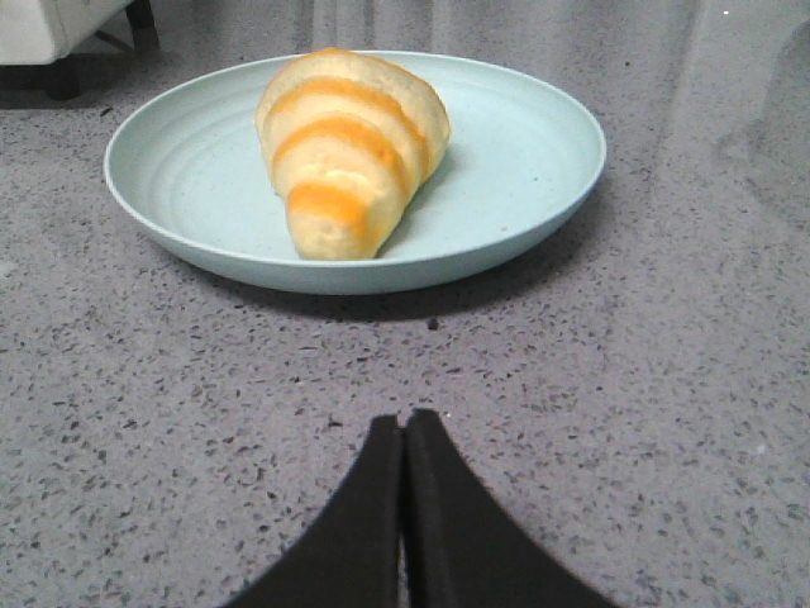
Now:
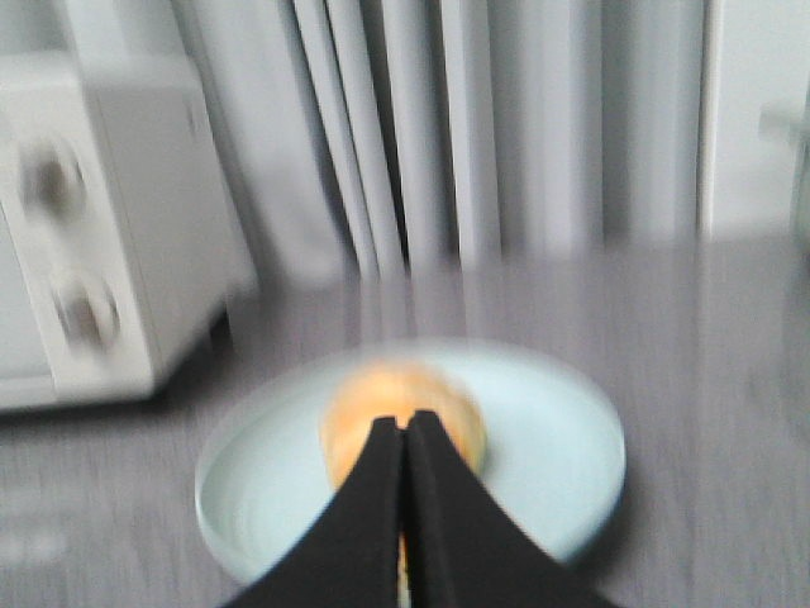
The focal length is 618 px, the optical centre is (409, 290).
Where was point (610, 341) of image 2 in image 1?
[592, 63]
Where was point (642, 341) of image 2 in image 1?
[627, 65]
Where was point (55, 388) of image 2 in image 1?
out of view
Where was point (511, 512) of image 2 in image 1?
[468, 210]
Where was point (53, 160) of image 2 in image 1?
out of view
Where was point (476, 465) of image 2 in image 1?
[435, 160]
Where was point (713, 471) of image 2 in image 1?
[684, 187]
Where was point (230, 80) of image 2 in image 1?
out of view
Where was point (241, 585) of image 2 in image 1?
[167, 260]
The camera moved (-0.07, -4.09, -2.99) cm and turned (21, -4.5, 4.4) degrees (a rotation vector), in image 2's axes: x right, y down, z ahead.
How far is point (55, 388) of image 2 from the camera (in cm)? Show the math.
Same point in image 1: out of view, so can't triangulate
Depth ≈ 38.5 cm
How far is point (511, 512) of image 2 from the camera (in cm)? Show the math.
Same point in image 1: (468, 210)
Lens distortion: small
Corrected for the turn = (468, 210) rotated by (-21, 4.5, -4.4) degrees = (522, 434)
Parallax in y = 434 − 512 = -78 px
Pixels from centre = 434 − 290 = 144 px
Depth = (focal length × move down − pixels from centre × move ahead) / parallax = (618 × (-4.09) − 144 × (-2.99)) / (-78) = (-2527.62 − (-430.56)) / (-78) = -2097.06 / (-78) = 26.9 cm
